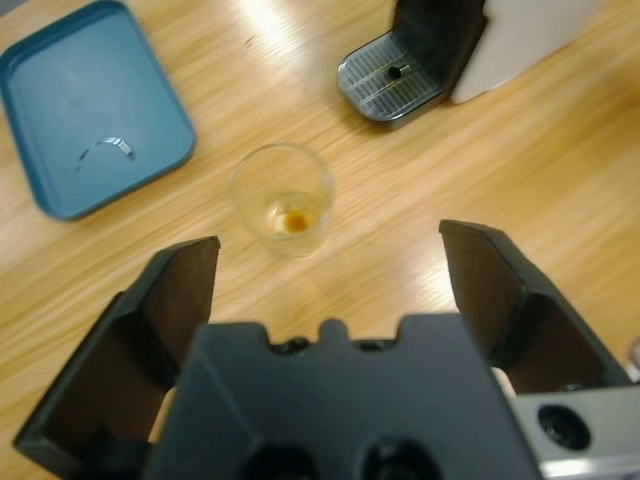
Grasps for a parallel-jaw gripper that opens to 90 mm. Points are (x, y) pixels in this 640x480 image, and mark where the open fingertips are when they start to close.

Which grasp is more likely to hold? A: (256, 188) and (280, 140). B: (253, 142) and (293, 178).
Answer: B

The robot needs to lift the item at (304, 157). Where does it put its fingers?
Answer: [[248, 147], [290, 181]]

